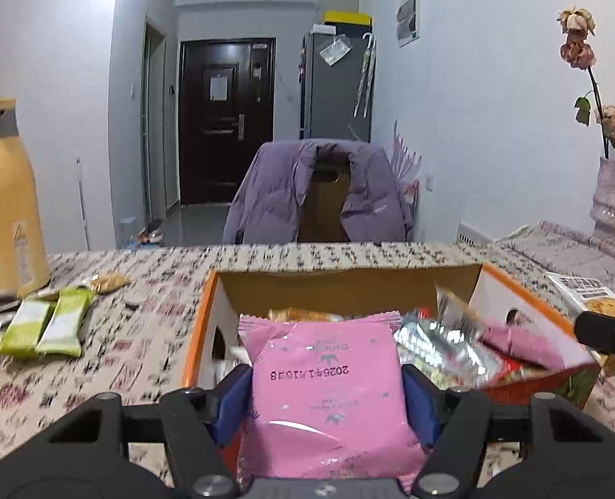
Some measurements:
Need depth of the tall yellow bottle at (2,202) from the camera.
0.433 meters
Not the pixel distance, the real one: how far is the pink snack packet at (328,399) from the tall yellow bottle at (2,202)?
0.562 meters
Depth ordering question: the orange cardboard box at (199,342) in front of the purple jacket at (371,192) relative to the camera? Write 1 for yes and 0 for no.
1
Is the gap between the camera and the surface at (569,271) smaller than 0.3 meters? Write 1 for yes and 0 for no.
0
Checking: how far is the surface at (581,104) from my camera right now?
0.596 meters
